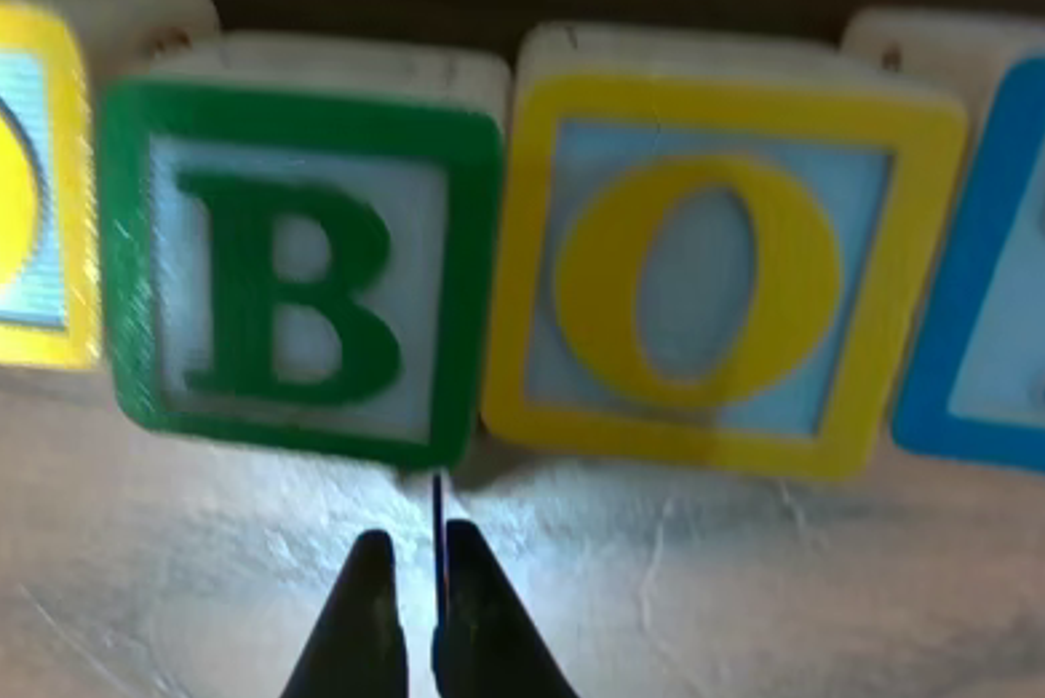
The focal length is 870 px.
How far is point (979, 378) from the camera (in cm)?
6.1
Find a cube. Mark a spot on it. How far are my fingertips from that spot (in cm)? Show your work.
Where the fingertips would meet: at (396, 609), depth ≈ 9.5 cm
Cube: at (736, 164), depth ≈ 5.7 cm
Ahead = object depth − fingertip depth = 5.7 − 9.5 = -3.8 cm
Right of the fingertips ≈ 2.3 cm
Down from the fingertips ≈ -4.3 cm
Distance = √(ahead² + right² + down²) = √((-3.8)² + 2.3² + (-4.3)²) = 6.2 cm
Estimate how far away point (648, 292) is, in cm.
6.1
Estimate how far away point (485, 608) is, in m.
0.074
